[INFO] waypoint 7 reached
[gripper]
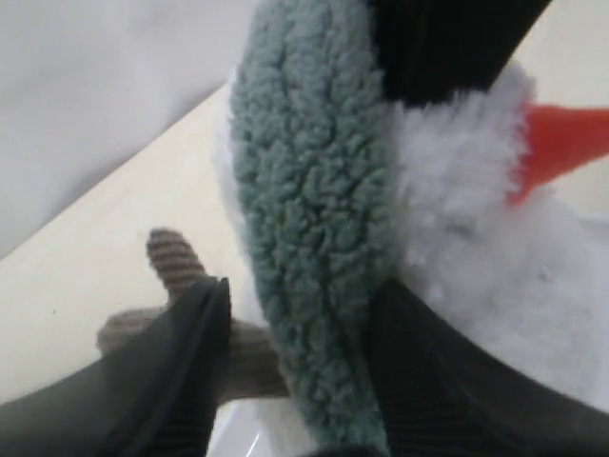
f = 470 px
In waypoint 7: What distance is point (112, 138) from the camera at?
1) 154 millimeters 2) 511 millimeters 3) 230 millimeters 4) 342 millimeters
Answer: 2) 511 millimeters
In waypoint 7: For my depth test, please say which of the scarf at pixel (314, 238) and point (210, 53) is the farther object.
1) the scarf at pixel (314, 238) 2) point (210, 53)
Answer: 2) point (210, 53)
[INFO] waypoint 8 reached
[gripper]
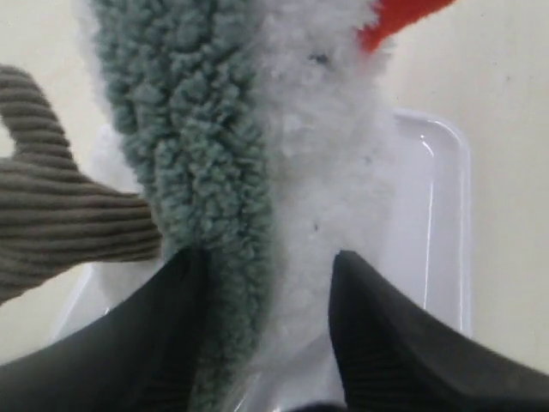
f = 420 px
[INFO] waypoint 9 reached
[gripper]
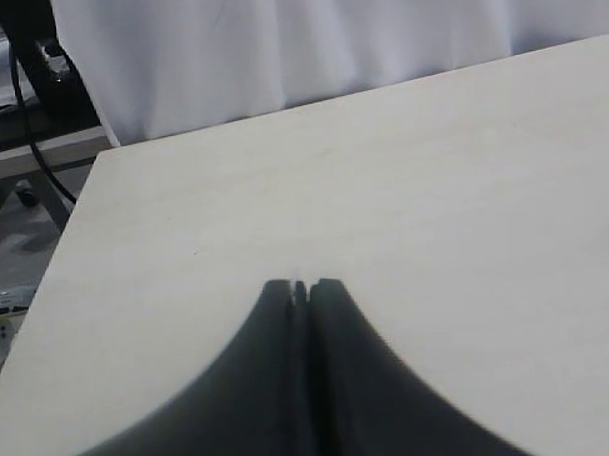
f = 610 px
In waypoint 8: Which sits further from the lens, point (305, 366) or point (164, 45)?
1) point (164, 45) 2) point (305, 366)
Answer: 2) point (305, 366)
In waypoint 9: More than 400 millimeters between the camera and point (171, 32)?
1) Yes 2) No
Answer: 1) Yes
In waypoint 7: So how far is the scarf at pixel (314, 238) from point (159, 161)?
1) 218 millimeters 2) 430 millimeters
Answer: 2) 430 millimeters
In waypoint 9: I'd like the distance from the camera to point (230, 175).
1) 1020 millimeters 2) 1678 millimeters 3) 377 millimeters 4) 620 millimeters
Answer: 4) 620 millimeters
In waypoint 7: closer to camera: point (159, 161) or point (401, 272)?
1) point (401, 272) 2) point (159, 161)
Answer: 1) point (401, 272)
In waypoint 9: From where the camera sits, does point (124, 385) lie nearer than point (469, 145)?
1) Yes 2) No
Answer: 1) Yes
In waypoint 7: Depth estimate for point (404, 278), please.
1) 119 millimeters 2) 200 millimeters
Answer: 1) 119 millimeters
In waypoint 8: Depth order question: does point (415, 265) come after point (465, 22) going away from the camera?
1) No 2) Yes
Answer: 1) No
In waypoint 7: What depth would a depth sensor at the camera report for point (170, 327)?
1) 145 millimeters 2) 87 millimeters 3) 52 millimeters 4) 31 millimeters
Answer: 2) 87 millimeters
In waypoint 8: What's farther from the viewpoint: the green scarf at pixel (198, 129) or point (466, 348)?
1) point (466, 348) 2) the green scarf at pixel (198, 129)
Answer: 2) the green scarf at pixel (198, 129)
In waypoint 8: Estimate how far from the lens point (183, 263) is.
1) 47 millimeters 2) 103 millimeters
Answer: 2) 103 millimeters
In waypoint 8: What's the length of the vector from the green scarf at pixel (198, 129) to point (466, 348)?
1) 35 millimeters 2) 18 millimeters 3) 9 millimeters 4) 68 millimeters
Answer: 4) 68 millimeters
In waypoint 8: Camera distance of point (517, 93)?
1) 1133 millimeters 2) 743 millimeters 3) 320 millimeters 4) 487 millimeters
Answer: 3) 320 millimeters
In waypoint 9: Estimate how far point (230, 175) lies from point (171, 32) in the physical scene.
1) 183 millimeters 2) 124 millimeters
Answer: 1) 183 millimeters
